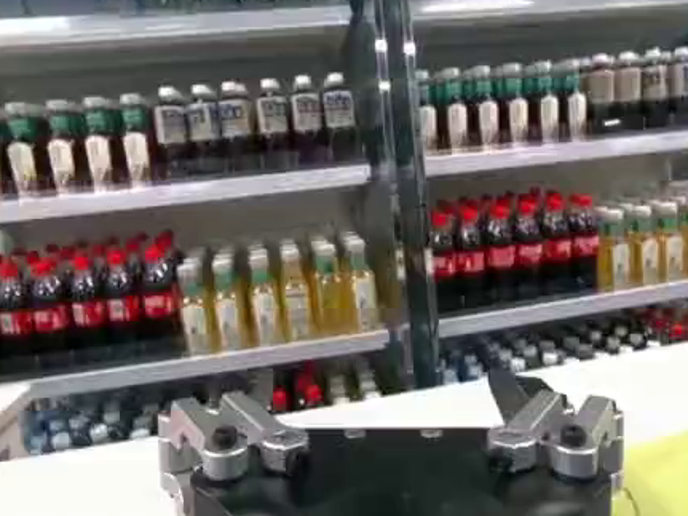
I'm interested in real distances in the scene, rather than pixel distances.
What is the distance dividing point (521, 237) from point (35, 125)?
3.545 ft

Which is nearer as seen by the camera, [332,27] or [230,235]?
[332,27]

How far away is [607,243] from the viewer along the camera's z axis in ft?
4.046

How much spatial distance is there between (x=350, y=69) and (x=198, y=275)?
0.578m

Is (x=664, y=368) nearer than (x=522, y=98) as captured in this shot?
Yes

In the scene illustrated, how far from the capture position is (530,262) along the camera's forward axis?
3.972 feet

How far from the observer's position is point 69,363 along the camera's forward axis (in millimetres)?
1084

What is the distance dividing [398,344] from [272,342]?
26.9 centimetres

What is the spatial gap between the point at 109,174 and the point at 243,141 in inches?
11.24

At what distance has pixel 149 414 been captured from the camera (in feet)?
3.912

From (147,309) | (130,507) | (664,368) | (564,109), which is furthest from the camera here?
(564,109)

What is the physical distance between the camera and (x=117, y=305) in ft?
3.554

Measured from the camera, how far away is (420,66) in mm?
1351

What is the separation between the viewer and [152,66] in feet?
4.145

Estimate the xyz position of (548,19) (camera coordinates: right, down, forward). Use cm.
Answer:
(49.7, -57.8, 126.1)

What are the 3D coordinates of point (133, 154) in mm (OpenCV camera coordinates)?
(-438, -216, 1097)

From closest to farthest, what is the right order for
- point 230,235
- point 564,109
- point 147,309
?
1. point 147,309
2. point 564,109
3. point 230,235

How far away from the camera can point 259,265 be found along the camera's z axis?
3.711ft

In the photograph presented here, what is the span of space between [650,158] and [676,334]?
0.589 metres

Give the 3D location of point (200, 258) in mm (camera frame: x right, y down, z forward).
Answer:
(-330, 0, 1218)

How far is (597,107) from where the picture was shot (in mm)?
1237

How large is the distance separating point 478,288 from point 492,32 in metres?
0.636

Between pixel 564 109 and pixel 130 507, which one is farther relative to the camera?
pixel 564 109
